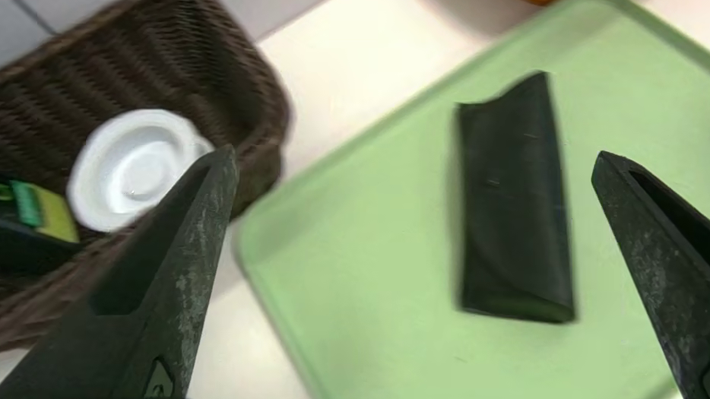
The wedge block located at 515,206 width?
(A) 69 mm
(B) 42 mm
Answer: A
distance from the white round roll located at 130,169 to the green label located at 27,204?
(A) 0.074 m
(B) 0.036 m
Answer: A
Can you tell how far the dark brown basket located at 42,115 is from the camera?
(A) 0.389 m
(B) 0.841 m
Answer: A
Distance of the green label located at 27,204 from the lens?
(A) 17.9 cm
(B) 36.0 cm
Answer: B
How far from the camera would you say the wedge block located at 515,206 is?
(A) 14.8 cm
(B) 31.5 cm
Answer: B
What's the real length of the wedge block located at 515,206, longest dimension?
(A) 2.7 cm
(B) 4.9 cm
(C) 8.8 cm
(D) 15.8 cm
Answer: D
